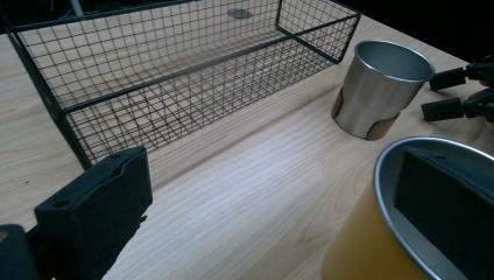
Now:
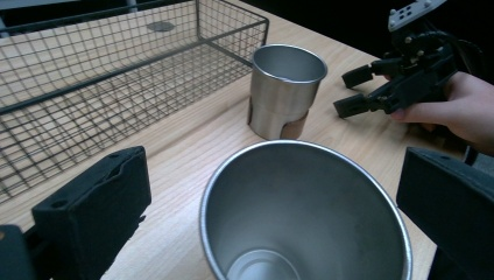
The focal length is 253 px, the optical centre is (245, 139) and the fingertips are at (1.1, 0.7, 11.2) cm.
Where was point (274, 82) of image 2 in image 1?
[376, 76]
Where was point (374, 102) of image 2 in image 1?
[475, 108]
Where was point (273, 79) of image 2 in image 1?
[376, 74]
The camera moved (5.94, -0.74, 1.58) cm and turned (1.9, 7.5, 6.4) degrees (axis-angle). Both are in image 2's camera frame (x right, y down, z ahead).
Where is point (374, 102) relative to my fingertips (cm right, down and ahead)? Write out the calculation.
In image 1: (475, 108)
Lens distortion: small
Without the rotation = (475, 108) rotated by (-1.9, -7.5, -6.4) degrees = (416, 98)
Shift in x = 416 - 374 = 42 px
Pixels from centre = 416 - 245 = 171 px
Depth = (focal length × move right - pixels from centre × move ahead) / shift = (253 × 5.94 - 171 × 1.58) / 42 = (1502.82 - 270.18) / 42 = 1232.64 / 42 = 29.3 cm
Right of the camera = (x - centre x) × depth / focal length = (374 - 245) × 29.3 / 253 = 14.9 cm
Down from the camera = (y - centre y) × depth / focal length = (102 - 139) × 29.3 / 253 = -4.3 cm
Offset = (right, down, depth) - fingertips = (14.9, -4.3, 29.3) - (1.1, 0.7, 11.2) = (13.8, -5.0, 18.1) cm
If I closed now, would that point be between the fingertips? no
